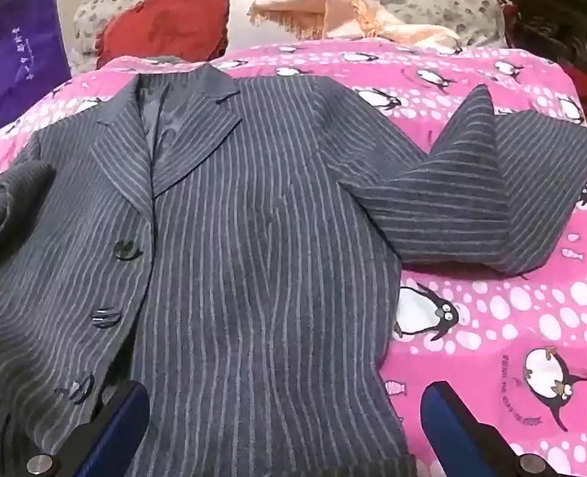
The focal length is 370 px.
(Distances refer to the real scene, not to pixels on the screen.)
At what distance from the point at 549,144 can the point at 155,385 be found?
1.470 ft

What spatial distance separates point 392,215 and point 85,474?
9.94 inches

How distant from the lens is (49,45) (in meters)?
0.654

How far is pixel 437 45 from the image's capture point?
645 mm

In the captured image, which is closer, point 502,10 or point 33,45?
point 33,45

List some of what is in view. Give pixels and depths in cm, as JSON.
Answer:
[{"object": "red cushion", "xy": [167, 19], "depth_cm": 84.2}, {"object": "purple bag", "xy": [4, 55], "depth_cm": 57.2}, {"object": "peach cloth", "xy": [324, 6], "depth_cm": 71.0}]

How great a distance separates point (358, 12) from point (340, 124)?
54.1 cm

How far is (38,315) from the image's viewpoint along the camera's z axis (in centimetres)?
23.8

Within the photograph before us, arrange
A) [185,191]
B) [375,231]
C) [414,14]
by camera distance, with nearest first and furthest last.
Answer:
[375,231]
[185,191]
[414,14]

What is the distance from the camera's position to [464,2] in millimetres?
837

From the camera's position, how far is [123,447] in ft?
0.266

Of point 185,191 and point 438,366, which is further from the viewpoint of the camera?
point 185,191

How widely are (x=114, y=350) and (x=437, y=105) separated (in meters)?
0.421

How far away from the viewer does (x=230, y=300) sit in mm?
246

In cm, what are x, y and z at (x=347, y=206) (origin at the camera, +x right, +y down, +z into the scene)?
(4.3, -2.6, 29.8)

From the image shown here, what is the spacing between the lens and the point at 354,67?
0.475m

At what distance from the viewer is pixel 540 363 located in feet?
0.664

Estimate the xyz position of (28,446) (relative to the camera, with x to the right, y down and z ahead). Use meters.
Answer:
(-0.155, 0.116, 0.151)
